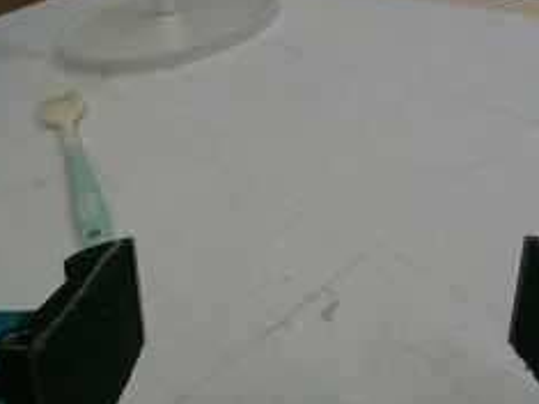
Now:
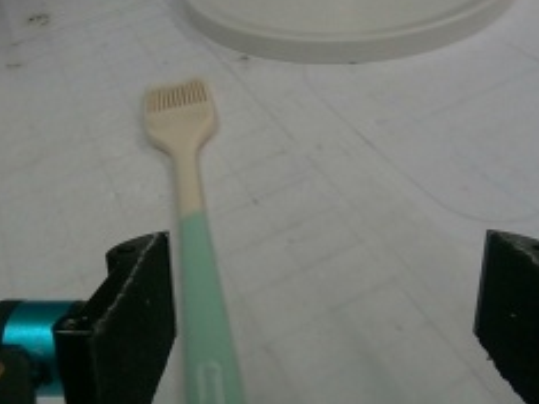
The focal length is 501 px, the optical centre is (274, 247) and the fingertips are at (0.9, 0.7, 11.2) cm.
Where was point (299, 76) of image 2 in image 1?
[140, 79]
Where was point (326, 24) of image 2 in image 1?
[155, 47]
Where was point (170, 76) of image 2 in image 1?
[55, 94]
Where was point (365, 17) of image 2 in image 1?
[180, 39]
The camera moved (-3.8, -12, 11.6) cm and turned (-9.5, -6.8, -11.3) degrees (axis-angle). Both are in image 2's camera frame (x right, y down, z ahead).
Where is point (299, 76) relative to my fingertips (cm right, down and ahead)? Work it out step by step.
In image 1: (140, 79)
Lens distortion: small
With the camera's turn undone = (140, 79) rotated by (9.5, 6.8, 11.3) degrees = (240, -34)
Parallax in y = -34 - 76 = -110 px
Pixels from centre = -34 - 247 = -281 px
Depth = (focal length * move down - pixels from centre * move ahead) / parallax = (501 * (-12) - (-281) * 11.6) / (-110) = (-6012 - (-3259.6)) / (-110) = -2752.4 / (-110) = 25.0 cm
Right of the camera = (x - centre x) * depth / focal length = (299 - 274) * 25.0 / 501 = 1.2 cm
Down from the camera = (y - centre y) * depth / focal length = (76 - 247) * 25.0 / 501 = -8.5 cm
Offset = (right, down, depth) - fingertips = (1.2, -8.5, 25.0) - (0.9, 0.7, 11.2) = (0.3, -9.2, 13.8) cm
Between the fingers? no
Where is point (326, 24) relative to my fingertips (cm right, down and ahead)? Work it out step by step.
In image 1: (155, 47)
Lens distortion: small
With the camera's turn undone = (155, 47) rotated by (9.5, 6.8, 11.3) degrees = (261, -68)
Parallax in y = -68 - 24 = -92 px
Pixels from centre = -68 - 247 = -315 px
Depth = (focal length * move down - pixels from centre * move ahead) / parallax = (501 * (-12) - (-315) * 11.6) / (-92) = (-6012 - (-3654)) / (-92) = -2358 / (-92) = 25.6 cm
Right of the camera = (x - centre x) * depth / focal length = (326 - 274) * 25.6 / 501 = 2.7 cm
Down from the camera = (y - centre y) * depth / focal length = (24 - 247) * 25.6 / 501 = -11.4 cm
Offset = (right, down, depth) - fingertips = (2.7, -11.4, 25.6) - (0.9, 0.7, 11.2) = (1.8, -12.1, 14.4) cm
Between the fingers? no
